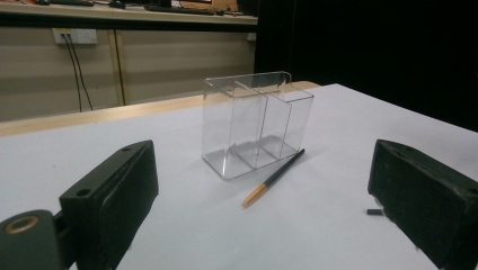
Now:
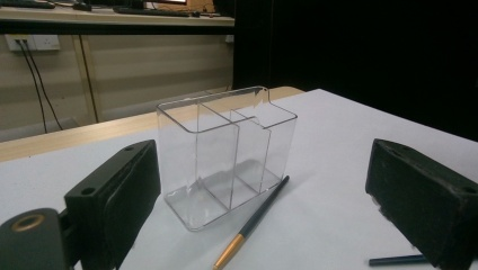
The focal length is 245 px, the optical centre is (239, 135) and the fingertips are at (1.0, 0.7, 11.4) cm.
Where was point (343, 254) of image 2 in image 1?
[346, 206]
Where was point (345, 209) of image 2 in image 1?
[351, 176]
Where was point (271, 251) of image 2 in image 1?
[288, 198]
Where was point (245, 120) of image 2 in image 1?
[271, 93]
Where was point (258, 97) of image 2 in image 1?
[282, 80]
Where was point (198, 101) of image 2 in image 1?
[234, 78]
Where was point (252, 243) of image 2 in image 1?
[273, 193]
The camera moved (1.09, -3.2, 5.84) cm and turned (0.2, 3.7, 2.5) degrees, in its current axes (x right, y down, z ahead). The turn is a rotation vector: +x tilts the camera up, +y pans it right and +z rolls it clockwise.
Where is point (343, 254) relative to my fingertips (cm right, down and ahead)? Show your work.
Same point in image 1: (346, 206)
Lens distortion: small
Corrected for the turn = (346, 206) rotated by (-0.2, -3.7, -2.5) degrees = (331, 201)
Disparity in y = 201 - 254 = -53 px
Pixels from centre = 201 - 135 = 66 px
Depth = (focal length × move down - pixels from centre × move ahead) / disparity = (245 × (-3.2) - 66 × 5.84) / (-53) = (-784 - 385.44) / (-53) = -1169.44 / (-53) = 22.1 cm
Right of the camera ≈ 9.5 cm
Down from the camera ≈ 10.9 cm
Offset = (right, down, depth) - fingertips = (9.5, 10.9, 22.1) - (1.0, 0.7, 11.4) = (8.5, 10.2, 10.7) cm
Between the fingers? no
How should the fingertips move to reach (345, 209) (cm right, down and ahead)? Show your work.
Same point in image 1: (351, 176)
Lens distortion: small
Corrected for the turn = (351, 176) rotated by (-0.2, -3.7, -2.5) degrees = (334, 171)
Disparity in y = 171 - 209 = -38 px
Pixels from centre = 171 - 135 = 36 px
Depth = (focal length × move down - pixels from centre × move ahead) / disparity = (245 × (-3.2) - 36 × 5.84) / (-38) = (-784 - 210.24) / (-38) = -994.24 / (-38) = 26.2 cm
Right of the camera = (x - centre x) × depth / focal length = (345 - 239) × 26.2 / 245 = 11.3 cm
Down from the camera = (y - centre y) × depth / focal length = (209 - 135) × 26.2 / 245 = 7.9 cm
Offset = (right, down, depth) - fingertips = (11.3, 7.9, 26.2) - (1.0, 0.7, 11.4) = (10.3, 7.2, 14.8) cm
Between the fingers? no
